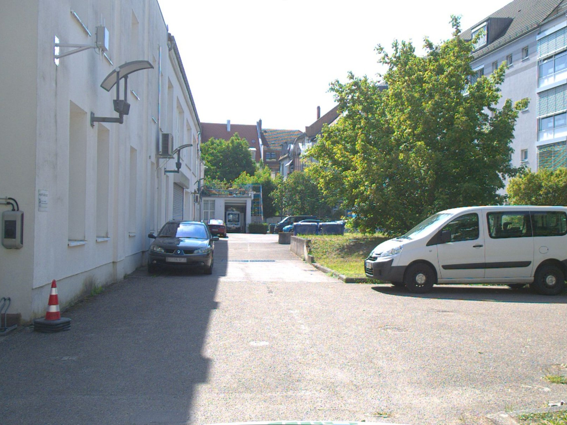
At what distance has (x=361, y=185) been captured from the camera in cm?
2046

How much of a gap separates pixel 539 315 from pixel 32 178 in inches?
315

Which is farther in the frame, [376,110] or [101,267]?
[376,110]

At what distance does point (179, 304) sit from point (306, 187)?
199 ft

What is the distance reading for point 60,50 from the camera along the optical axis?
865cm

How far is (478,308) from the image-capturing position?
10.1 m

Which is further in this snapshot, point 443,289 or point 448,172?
point 448,172

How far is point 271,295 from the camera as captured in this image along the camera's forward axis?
1149cm

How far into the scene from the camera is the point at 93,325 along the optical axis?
25.3 ft

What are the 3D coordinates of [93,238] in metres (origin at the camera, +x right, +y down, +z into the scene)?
(-3.67, 0.49, 11.06)

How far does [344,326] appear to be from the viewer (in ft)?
26.4

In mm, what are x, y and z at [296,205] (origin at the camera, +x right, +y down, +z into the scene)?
(1657, -841, 72674)

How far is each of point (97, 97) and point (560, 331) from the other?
29.4 feet

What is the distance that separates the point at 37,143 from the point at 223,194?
222 ft

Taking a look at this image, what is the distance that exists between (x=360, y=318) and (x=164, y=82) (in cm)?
1617

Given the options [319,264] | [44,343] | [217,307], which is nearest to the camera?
[44,343]

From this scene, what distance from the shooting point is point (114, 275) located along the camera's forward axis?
13.0 m

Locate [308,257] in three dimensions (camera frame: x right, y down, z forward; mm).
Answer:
(960, 1632, 21934)

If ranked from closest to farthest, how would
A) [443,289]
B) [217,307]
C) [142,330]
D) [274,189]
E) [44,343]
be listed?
[44,343] < [142,330] < [217,307] < [443,289] < [274,189]

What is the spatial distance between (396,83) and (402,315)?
1586cm

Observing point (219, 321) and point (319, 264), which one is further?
point (319, 264)

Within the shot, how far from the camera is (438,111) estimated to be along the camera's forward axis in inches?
888

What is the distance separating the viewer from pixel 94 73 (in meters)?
10.9
